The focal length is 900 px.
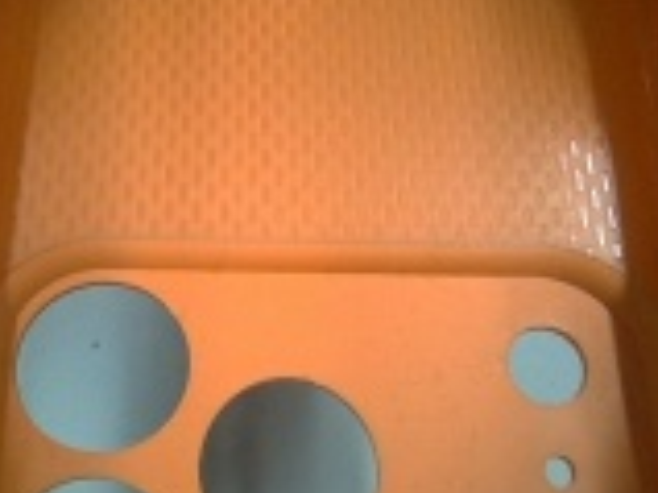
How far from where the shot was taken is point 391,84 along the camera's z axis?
89mm

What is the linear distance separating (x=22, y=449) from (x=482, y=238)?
45 mm

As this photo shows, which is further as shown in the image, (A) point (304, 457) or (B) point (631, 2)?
(A) point (304, 457)

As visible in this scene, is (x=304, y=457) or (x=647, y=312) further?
(x=304, y=457)

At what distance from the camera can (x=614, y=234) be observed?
86mm

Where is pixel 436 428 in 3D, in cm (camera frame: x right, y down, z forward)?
(0.9, 1.5, 7.9)

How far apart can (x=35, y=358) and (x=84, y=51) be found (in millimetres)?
81

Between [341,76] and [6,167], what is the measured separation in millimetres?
33

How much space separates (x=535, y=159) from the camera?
8.8 centimetres

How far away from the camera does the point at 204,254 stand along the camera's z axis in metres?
0.081

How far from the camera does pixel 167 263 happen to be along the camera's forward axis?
80 mm

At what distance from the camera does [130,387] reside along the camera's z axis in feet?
0.504

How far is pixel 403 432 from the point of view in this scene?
7.8 centimetres

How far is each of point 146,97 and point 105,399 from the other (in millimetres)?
81

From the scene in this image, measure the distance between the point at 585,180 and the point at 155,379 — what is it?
0.091 m

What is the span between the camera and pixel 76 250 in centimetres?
8.0

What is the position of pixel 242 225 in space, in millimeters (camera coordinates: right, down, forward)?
(-8, -2, 82)

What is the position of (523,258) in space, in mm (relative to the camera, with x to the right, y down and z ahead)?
(18, 1, 85)

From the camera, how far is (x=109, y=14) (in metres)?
0.087
